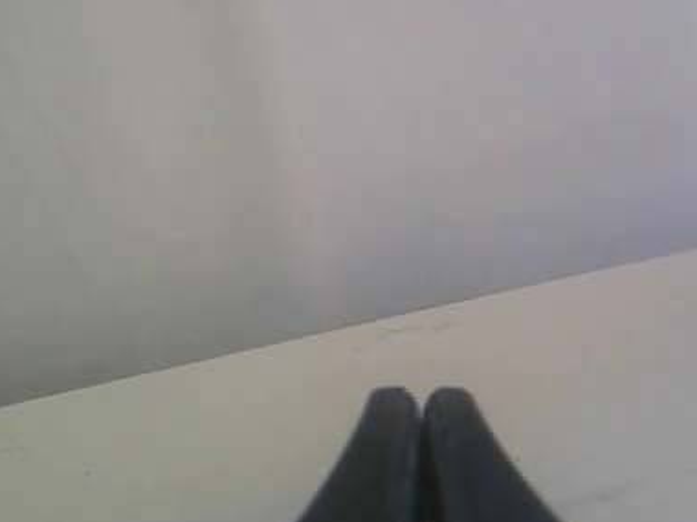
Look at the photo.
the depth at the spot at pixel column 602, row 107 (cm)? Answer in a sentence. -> The spot at pixel column 602, row 107 lies at roughly 71.6 cm from the camera.
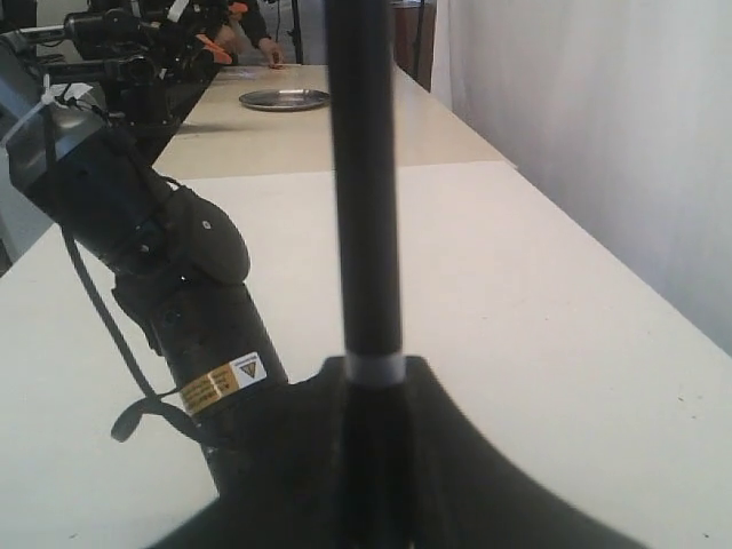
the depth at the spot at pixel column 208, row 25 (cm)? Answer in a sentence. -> The spot at pixel column 208, row 25 lies at roughly 134.1 cm from the camera.
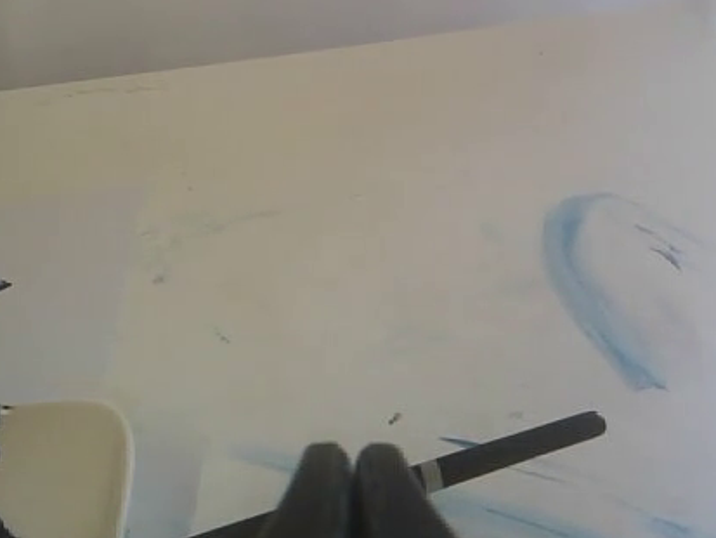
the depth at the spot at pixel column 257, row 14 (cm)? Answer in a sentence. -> The spot at pixel column 257, row 14 lies at roughly 75.0 cm from the camera.
